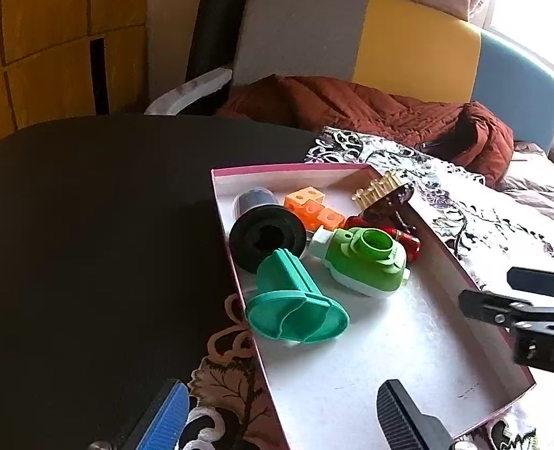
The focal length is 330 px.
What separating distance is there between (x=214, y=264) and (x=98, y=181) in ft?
0.71

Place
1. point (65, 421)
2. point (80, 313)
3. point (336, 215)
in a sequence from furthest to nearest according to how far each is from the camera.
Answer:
point (336, 215) > point (80, 313) > point (65, 421)

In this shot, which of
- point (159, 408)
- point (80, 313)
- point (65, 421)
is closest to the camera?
point (159, 408)

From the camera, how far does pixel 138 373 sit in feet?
0.59

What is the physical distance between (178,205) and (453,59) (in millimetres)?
957

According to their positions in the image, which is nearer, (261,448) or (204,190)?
(261,448)

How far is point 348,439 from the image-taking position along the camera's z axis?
0.15 metres

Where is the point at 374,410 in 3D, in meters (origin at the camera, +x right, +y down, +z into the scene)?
(0.062, 0.113, 0.171)

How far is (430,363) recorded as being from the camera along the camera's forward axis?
20.0cm

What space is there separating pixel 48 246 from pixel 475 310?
0.36 metres

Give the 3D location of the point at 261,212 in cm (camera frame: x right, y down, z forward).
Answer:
(-1.1, -0.9, 23.5)

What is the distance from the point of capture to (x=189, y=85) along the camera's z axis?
2.594 feet

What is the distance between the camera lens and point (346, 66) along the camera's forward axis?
902 mm

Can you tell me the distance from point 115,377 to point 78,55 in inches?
43.12

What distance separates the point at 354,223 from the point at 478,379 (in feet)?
0.56

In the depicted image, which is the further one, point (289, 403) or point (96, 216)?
point (96, 216)

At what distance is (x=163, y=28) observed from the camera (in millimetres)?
1175

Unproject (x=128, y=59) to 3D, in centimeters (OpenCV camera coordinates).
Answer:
(-58.6, -70.6, 109.9)

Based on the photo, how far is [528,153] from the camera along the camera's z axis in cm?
78.2

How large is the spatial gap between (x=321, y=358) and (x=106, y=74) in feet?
3.96

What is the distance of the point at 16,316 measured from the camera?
0.20 metres

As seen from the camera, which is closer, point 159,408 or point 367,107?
point 159,408

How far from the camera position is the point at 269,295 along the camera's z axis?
0.574 feet
